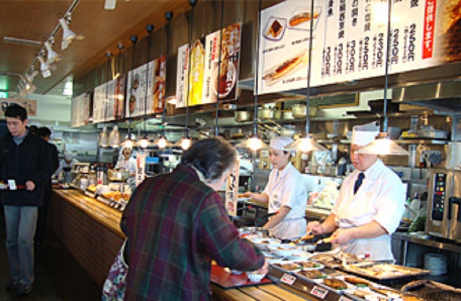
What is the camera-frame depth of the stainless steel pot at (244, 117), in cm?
843.0
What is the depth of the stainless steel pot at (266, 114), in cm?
854.7
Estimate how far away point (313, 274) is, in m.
2.676
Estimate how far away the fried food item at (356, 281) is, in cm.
255.3
